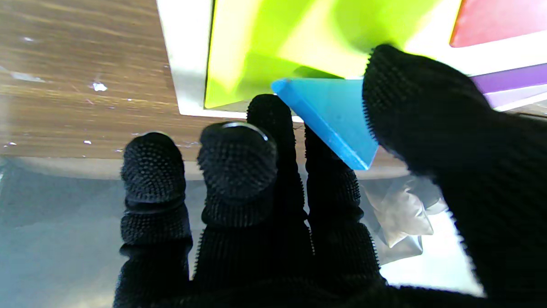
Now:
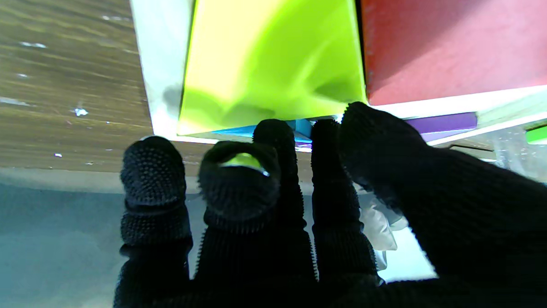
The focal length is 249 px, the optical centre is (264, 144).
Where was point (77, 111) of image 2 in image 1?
[95, 87]
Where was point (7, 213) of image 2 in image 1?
[48, 201]
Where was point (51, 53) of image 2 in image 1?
[52, 2]
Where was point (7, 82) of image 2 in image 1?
[15, 51]
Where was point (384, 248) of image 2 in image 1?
[419, 233]
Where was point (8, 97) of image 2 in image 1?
[21, 71]
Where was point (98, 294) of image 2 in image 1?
hidden
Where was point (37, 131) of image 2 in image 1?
[60, 115]
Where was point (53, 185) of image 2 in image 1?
[88, 174]
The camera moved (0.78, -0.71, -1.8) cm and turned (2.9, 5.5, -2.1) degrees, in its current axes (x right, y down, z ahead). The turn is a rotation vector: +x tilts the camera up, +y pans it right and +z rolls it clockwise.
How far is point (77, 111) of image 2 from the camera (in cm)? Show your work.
Same point in image 1: (95, 87)
Lens distortion: small
With the camera's turn undone = (95, 87) rotated by (-2.9, -5.5, 2.1) degrees = (62, 89)
Shift in y = 89 - 111 = -22 px
Pixels from centre = 89 - 144 = -55 px
Depth = (focal length * move down - pixels from centre * move ahead) / shift = (249 * (-0.71) - (-55) * (-1.8)) / (-22) = (-176.79 - 99) / (-22) = -275.79 / (-22) = 12.5 cm
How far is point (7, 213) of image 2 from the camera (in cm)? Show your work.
Same point in image 1: (48, 201)
Lens distortion: too large to triangulate
Estimated depth ~ 32.6 cm
